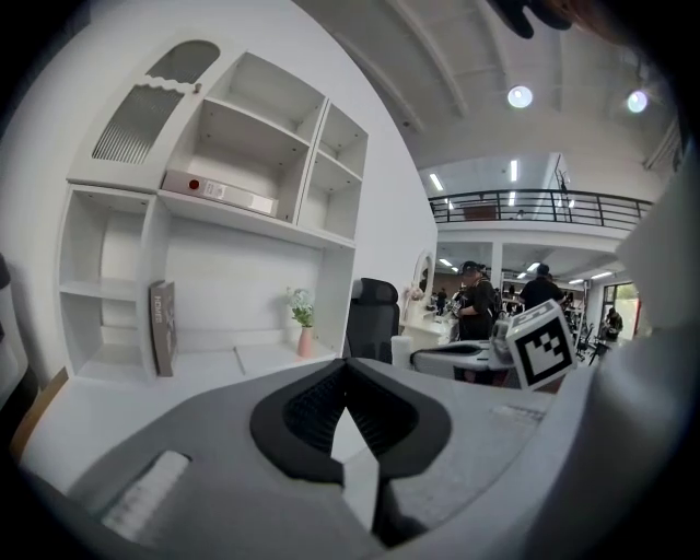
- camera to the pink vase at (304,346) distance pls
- 665 millimetres.
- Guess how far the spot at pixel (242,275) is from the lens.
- 626 millimetres.
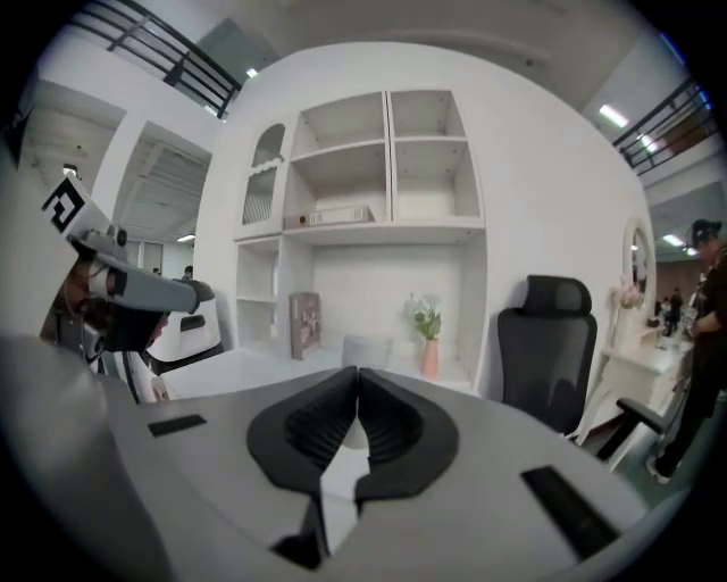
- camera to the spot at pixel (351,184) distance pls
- 790 millimetres.
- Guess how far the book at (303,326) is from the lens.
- 697 millimetres.
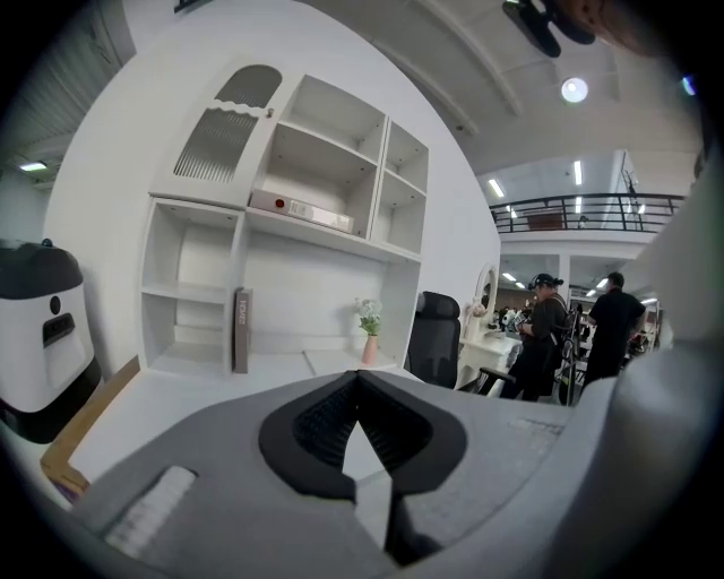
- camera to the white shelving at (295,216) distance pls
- 469 millimetres.
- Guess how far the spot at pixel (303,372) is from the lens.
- 589 millimetres.
